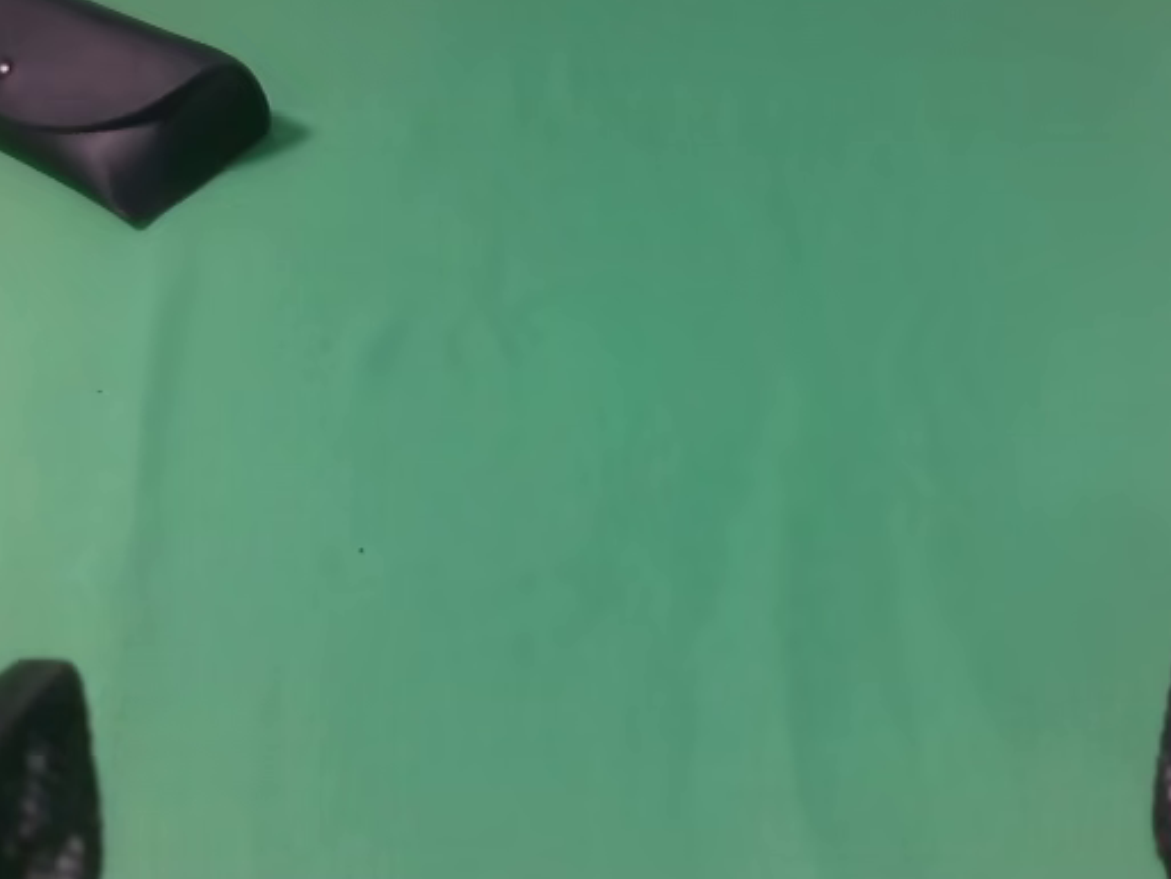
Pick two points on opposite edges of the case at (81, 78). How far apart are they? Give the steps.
Actual span ≈ 6.9 cm
Endpoints: (42, 169), (111, 10)
Span in pixels = √((111 − 42)² + (169 − 10)²) = 173 px
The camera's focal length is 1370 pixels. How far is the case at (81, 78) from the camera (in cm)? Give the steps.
Depth = focal length × actual span ÷ span in pixels = 1370 × 6.9 ÷ 173 = 54.6 cm
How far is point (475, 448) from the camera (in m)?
0.45
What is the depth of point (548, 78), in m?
0.56
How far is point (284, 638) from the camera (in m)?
0.41
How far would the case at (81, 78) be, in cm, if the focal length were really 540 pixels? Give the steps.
Depth = focal length × actual span ÷ span in pixels = 540 × 6.9 ÷ 173 = 21.5 cm
